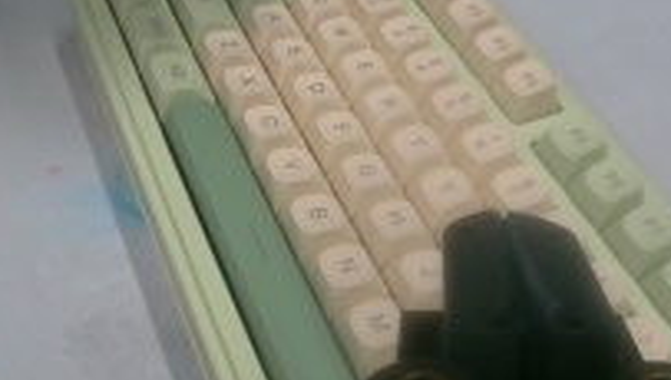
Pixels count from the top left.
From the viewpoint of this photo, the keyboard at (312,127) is 22.4 centimeters away.
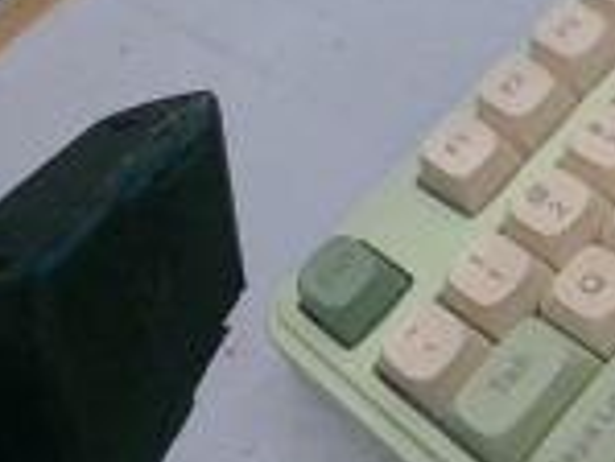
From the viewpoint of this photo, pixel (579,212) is 17.1 centimeters away.
